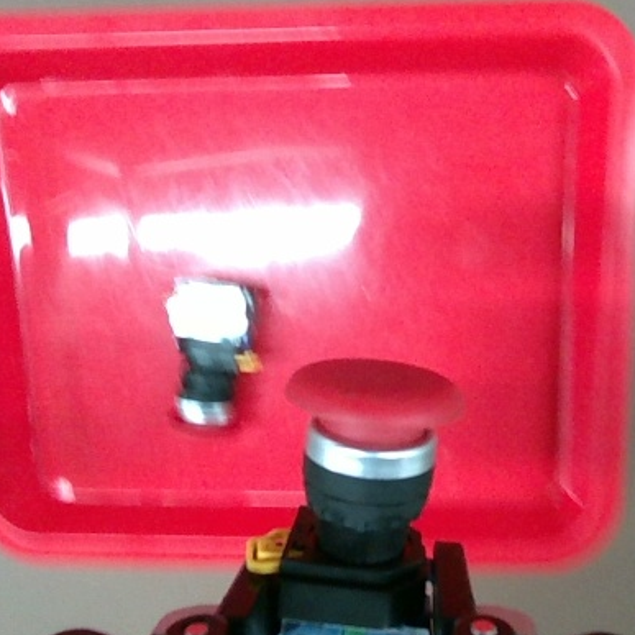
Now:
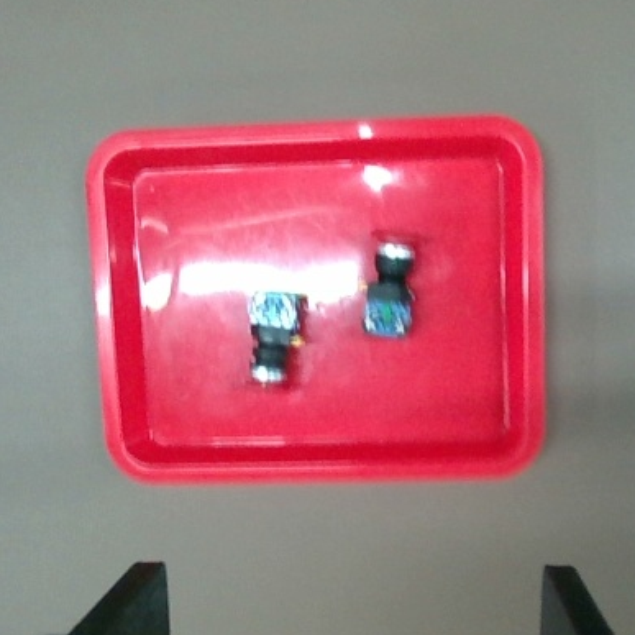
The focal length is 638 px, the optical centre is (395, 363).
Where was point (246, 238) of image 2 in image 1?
[172, 195]
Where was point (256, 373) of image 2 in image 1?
[188, 408]
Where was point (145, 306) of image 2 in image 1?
[20, 293]
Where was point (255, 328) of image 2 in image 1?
[183, 344]
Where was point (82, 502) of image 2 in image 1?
out of view
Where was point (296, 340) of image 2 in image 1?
[246, 360]
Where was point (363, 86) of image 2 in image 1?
out of view
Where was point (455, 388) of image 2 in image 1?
[488, 429]
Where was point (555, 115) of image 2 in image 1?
out of view
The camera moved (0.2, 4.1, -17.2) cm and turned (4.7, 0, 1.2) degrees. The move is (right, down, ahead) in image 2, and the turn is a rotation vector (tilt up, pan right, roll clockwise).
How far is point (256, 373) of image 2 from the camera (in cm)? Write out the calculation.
In image 1: (188, 408)
Lens distortion: small
With the camera's turn undone = (188, 408) rotated by (-4.7, 0, -1.2) degrees = (188, 465)
Shift in y = 465 - 373 = 92 px
Pixels from centre = 465 - 363 = 102 px
Depth = (focal length * move down - pixels from centre * move ahead) / shift = (638 * 4.1 - 102 * (-17.2)) / 92 = (2615.8 - (-1754.4)) / 92 = 4370.2 / 92 = 47.5 cm
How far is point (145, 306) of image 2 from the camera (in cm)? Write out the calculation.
In image 1: (20, 293)
Lens distortion: small
With the camera's turn undone = (20, 293) rotated by (-4.7, 0, -1.2) degrees = (21, 353)
Shift in x = 21 - 145 = -124 px
Pixels from centre = 21 - 395 = -374 px
Depth = (focal length * move right - pixels from centre * move ahead) / shift = (638 * 0.2 - (-374) * (-17.2)) / (-124) = (127.6 - 6432.8) / (-124) = -6305.2 / (-124) = 50.8 cm
